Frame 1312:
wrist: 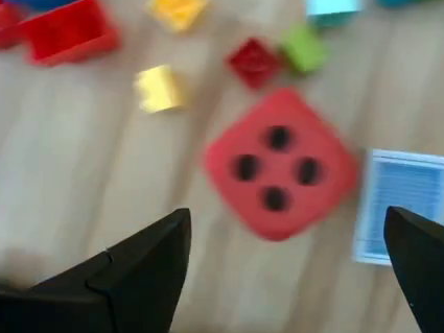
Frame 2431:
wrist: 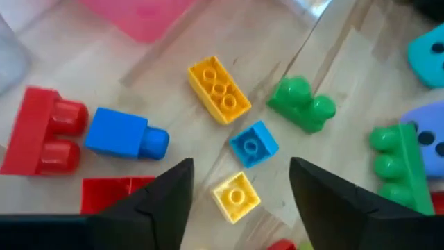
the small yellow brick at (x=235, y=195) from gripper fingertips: 97 mm
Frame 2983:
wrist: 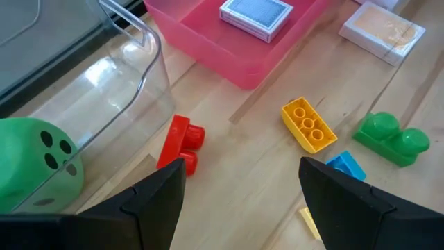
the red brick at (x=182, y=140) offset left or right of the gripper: Left 56 mm
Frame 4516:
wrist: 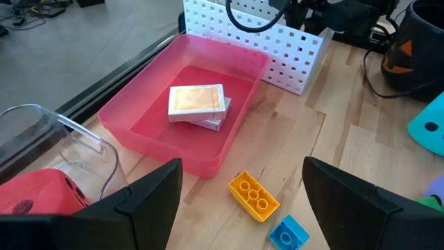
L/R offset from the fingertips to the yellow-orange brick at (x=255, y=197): Right 31 mm
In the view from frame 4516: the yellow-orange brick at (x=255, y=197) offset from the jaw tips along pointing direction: 149 mm
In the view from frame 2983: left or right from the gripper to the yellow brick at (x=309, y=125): Right
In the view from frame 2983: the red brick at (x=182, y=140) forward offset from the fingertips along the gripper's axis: 127 mm
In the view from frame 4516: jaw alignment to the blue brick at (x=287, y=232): Right 62 mm, down 145 mm
